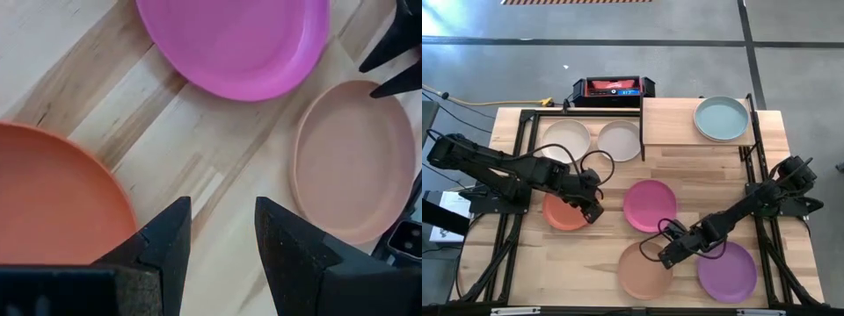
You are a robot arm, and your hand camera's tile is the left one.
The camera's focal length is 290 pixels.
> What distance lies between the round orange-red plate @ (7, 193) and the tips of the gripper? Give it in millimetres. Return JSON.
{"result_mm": 189}
